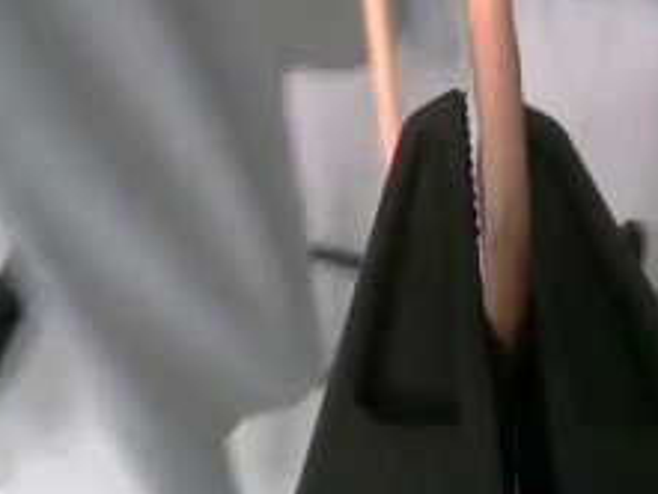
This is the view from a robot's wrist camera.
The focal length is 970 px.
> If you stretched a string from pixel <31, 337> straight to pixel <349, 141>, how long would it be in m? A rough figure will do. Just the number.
0.5
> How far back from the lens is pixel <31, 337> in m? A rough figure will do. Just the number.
1.2
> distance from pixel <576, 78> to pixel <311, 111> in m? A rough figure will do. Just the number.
0.4
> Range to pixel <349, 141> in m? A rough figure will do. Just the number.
1.3
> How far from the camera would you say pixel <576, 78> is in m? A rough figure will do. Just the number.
1.3
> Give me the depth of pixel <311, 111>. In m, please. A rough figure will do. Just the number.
1.3
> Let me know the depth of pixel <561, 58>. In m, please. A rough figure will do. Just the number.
1.3
